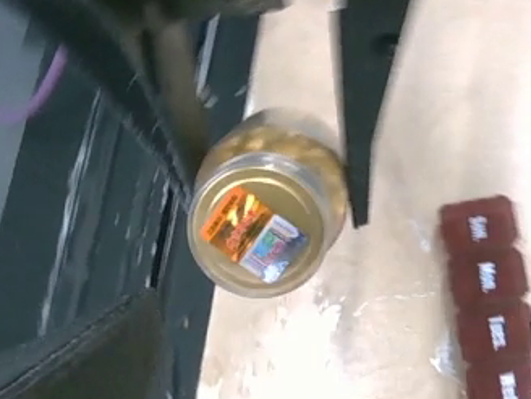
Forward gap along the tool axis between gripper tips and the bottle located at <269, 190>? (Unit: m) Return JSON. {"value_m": 0.035}
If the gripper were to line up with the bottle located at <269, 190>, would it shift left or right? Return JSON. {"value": "left"}
